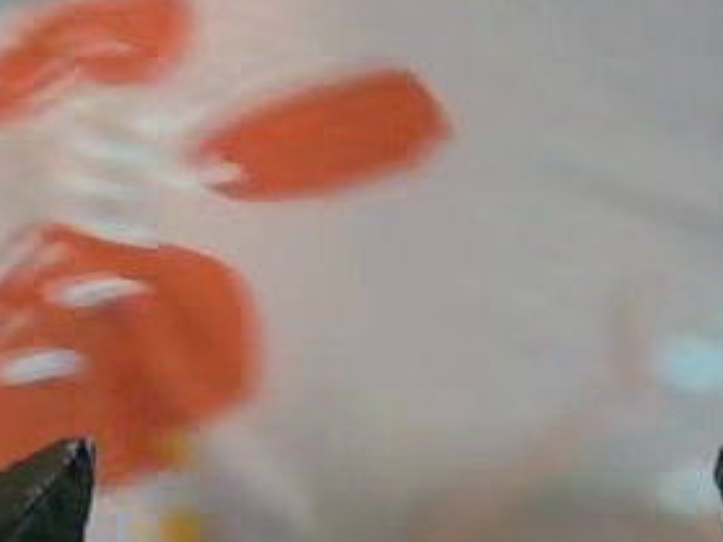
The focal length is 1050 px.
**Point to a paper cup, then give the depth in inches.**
I don't see the paper cup anywhere in the frame.

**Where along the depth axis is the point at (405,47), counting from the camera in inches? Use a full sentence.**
From the lens, the point at (405,47) is about 9.7 inches away.

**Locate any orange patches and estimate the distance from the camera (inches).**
(68,351), 7.1 inches

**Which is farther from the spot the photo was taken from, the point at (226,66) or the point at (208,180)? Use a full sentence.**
Of the point at (226,66) and the point at (208,180), the one sitting further away is the point at (226,66).

